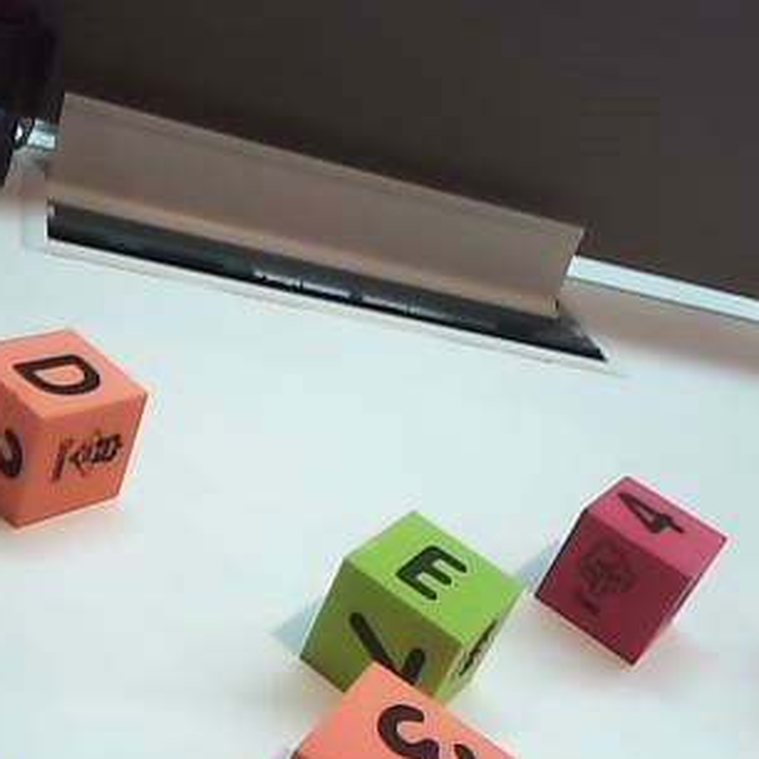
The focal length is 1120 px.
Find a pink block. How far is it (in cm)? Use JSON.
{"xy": [636, 556], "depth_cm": 46.2}
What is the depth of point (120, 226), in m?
0.683
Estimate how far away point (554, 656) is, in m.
0.465
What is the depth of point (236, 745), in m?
0.369
